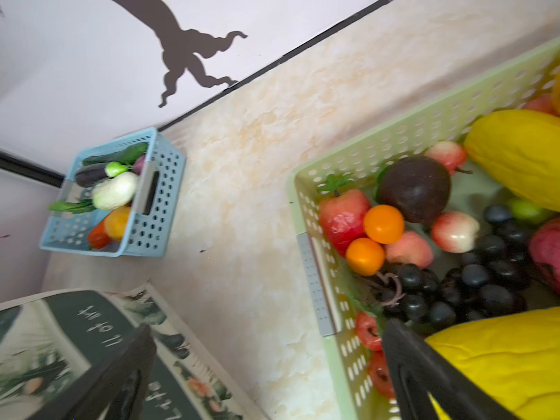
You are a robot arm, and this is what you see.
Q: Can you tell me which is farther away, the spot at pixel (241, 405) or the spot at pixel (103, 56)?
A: the spot at pixel (103, 56)
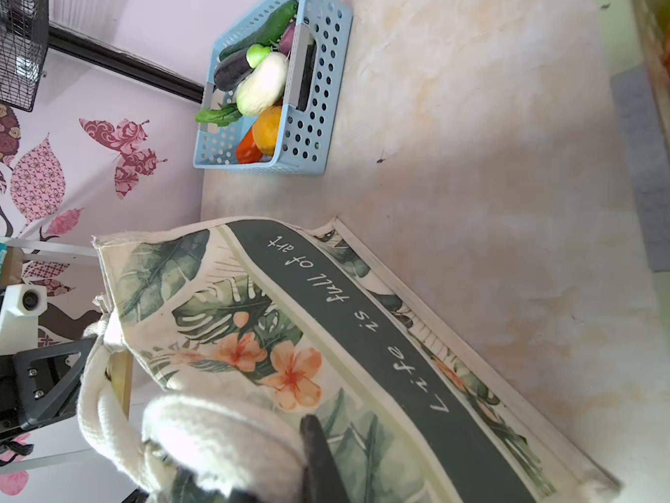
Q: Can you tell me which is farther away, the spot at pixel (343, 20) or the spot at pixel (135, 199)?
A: the spot at pixel (135, 199)
